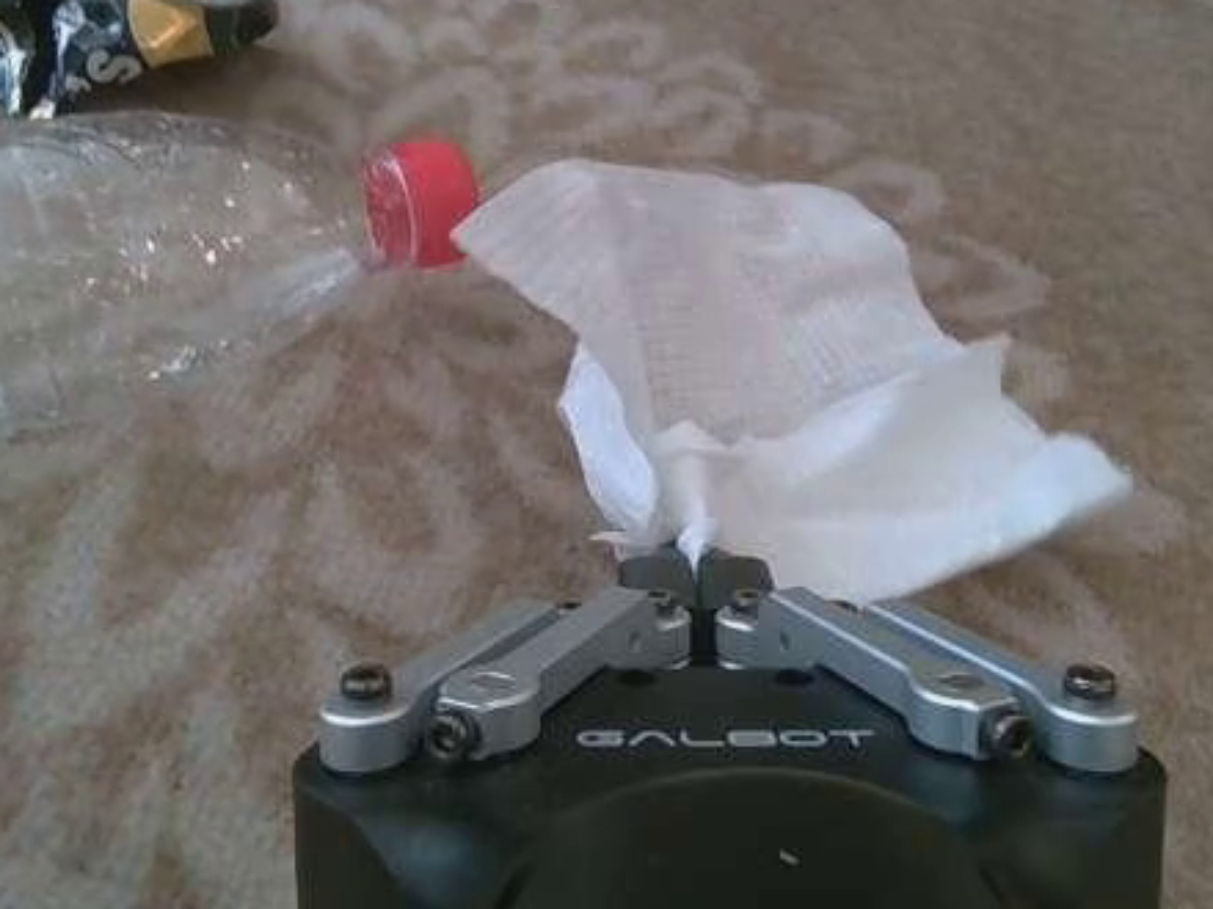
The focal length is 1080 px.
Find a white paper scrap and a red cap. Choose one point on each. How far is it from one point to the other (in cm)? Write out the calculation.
White paper scrap: at (787, 375), depth ≈ 25.1 cm
Red cap: at (423, 196), depth ≈ 26.0 cm
Difference across the image ≈ 9.6 cm
Depth difference = 26.0 - 25.1 = 0.9 cm
Straight-line distance = sqrt(difference across the image^2 + depth difference^2) = sqrt(9.6^2 + 0.9^2) = 9.6 cm
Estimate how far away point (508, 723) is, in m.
0.128
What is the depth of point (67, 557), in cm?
20.9
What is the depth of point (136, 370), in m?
0.240
